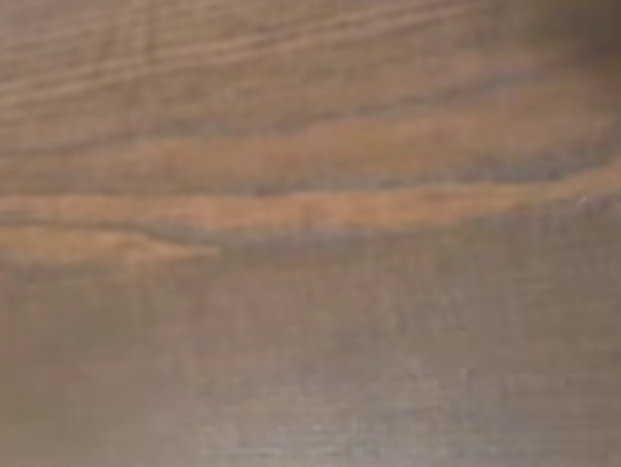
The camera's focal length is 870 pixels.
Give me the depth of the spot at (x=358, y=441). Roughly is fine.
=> Roughly 31 centimeters
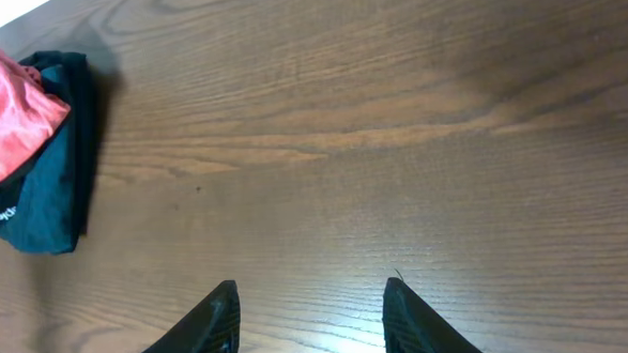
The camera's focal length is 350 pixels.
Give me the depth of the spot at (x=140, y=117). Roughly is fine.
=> Roughly 46 centimeters
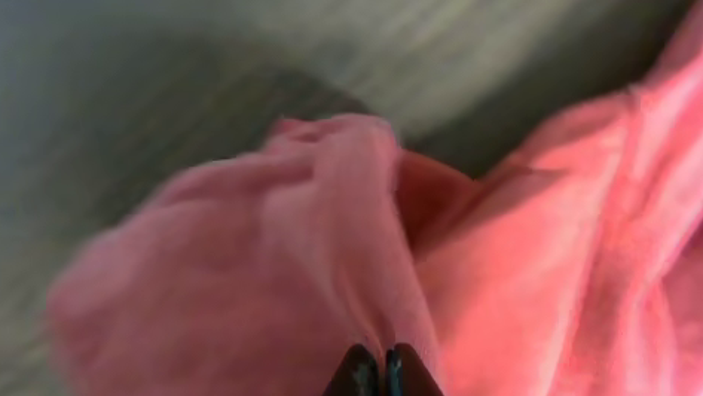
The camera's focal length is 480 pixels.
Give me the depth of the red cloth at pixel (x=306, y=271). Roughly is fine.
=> Roughly 12 centimeters
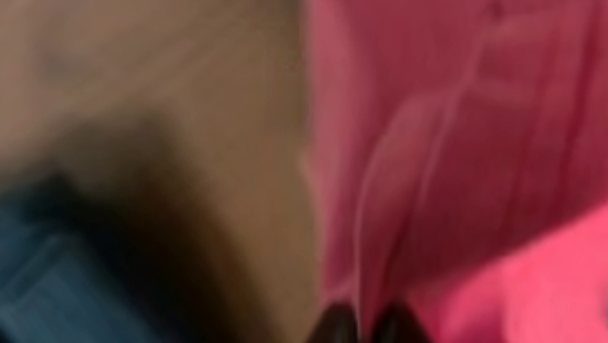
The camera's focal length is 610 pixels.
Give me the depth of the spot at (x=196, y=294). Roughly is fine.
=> Roughly 30 centimeters
